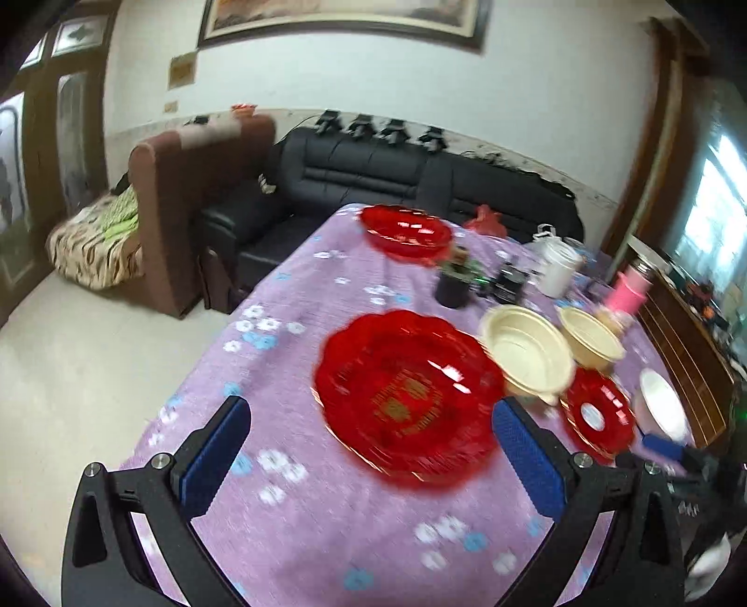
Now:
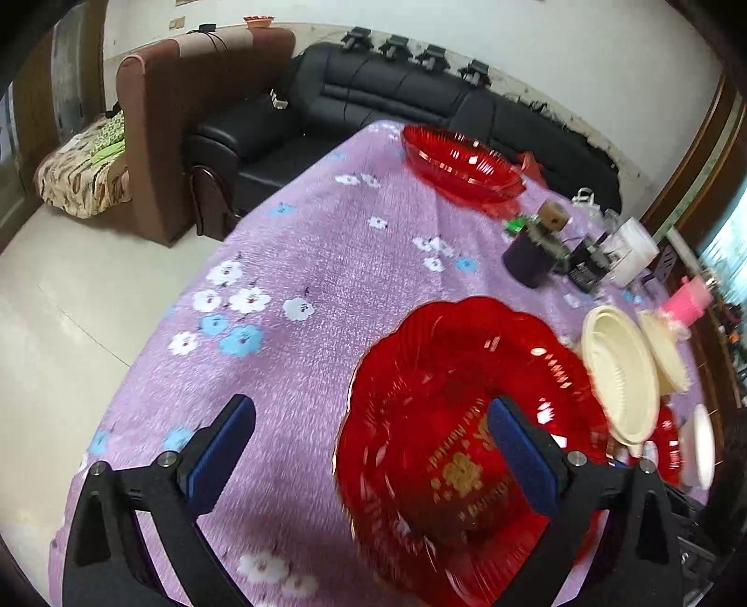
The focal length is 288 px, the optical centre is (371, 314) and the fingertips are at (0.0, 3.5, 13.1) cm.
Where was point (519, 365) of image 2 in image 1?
[431, 347]
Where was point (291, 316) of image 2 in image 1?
[292, 331]
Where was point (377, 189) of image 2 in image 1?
[343, 259]
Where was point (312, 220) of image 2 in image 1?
[300, 282]
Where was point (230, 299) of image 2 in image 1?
[256, 324]
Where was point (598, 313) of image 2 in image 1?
[503, 312]
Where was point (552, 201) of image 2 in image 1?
[456, 244]
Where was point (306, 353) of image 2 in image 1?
[302, 349]
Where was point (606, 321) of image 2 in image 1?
[517, 318]
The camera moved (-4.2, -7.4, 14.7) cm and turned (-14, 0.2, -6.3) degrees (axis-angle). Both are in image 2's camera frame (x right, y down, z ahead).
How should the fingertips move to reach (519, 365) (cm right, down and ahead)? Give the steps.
Match in image 1: (431, 347)
Lens distortion: too large to triangulate
Depth by eye ~ 16.3 cm
Right of the camera ~ 9.3 cm
Down from the camera ~ 3.2 cm
Offset = (right, down, depth) - fingertips = (9.3, 3.2, 16.3) - (0.0, 3.5, 13.1) = (9.3, -0.3, 3.2) cm
Would closing now pinch that exact spot? no
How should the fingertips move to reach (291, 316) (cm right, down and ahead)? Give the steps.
Match in image 1: (292, 331)
Lens distortion: small
With the camera's turn undone = (292, 331) rotated by (14, -0.2, 6.3) degrees = (292, 251)
Parallax in y = 251 - 316 = -65 px
Pixels from centre = 251 - 314 = -63 px
Depth = (focal length * move down - pixels from centre * move ahead) / parallax = (288 * (-7.4) - (-63) * 14.7) / (-65) = (-2131.2 - (-926.1)) / (-65) = -1205.1 / (-65) = 18.5 cm
Right of the camera ~ -5.3 cm
Down from the camera ~ 0.1 cm
Offset = (right, down, depth) - fingertips = (-5.3, 0.1, 18.5) - (0.0, 3.5, 13.1) = (-5.3, -3.4, 5.4) cm
Would closing now pinch that exact spot? no
